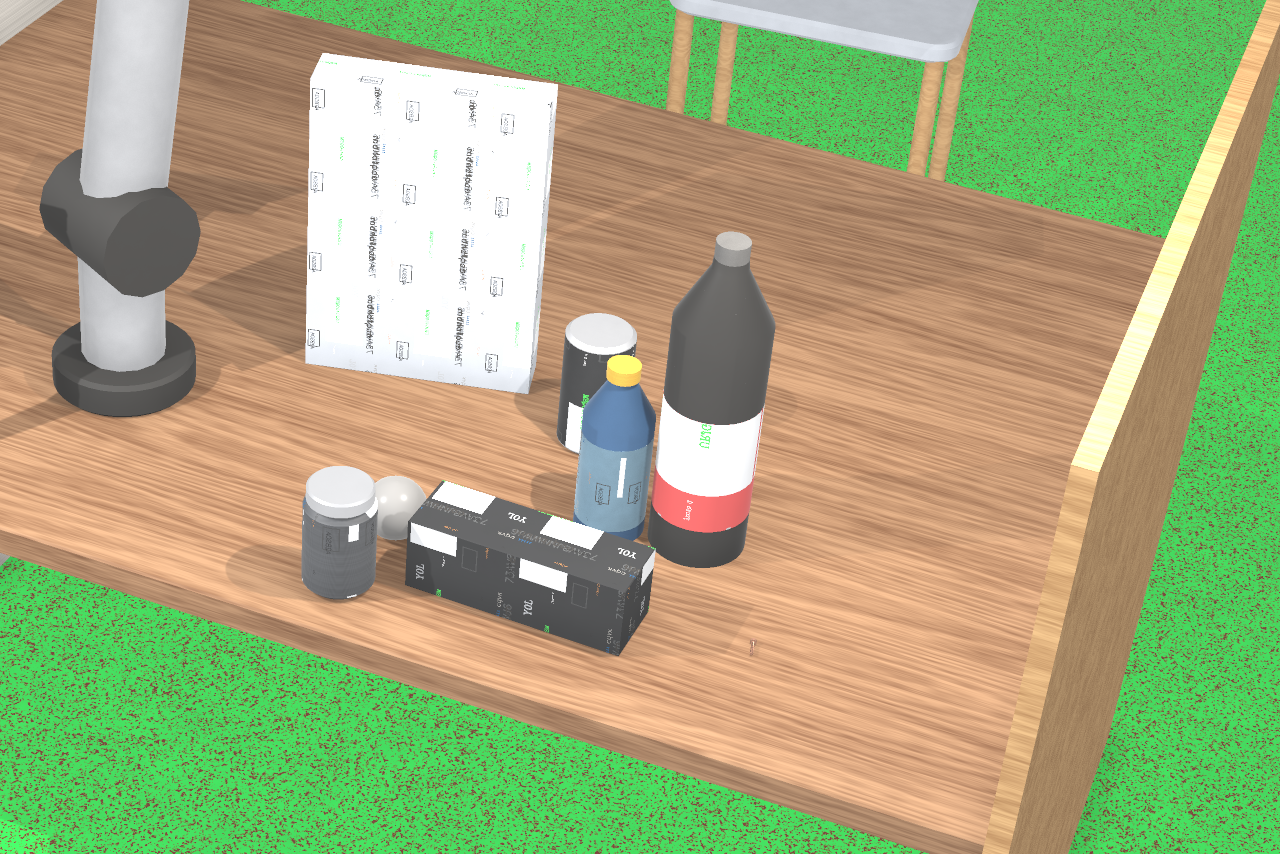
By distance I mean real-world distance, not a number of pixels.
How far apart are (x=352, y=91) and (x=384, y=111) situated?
0.110 ft

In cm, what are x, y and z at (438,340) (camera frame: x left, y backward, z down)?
(19.2, -244.5, -8.2)

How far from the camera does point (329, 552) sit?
2.155 metres

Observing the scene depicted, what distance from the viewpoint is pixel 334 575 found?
216.8cm

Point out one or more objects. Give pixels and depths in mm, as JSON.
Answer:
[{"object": "ball", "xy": [397, 505], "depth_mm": 2229}, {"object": "bottle", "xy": [712, 412], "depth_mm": 2176}]

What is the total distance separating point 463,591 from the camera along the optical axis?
7.191 ft

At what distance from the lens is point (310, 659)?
321.0 centimetres

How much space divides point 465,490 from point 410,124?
34.7 cm

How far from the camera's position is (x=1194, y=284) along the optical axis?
2268 mm

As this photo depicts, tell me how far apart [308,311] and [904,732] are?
0.722m

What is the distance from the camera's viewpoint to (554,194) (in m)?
2.787

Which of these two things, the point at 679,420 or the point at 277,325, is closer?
the point at 679,420

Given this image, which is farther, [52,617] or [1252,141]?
[52,617]

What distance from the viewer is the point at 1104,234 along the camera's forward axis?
282.2cm

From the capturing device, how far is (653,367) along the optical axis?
2.527 metres

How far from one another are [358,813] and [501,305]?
83.4cm

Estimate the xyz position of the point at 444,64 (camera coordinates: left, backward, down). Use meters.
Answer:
(0.229, -3.012, -0.425)

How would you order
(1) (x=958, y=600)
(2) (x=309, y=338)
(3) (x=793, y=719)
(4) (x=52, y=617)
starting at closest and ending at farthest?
(3) (x=793, y=719) < (1) (x=958, y=600) < (2) (x=309, y=338) < (4) (x=52, y=617)
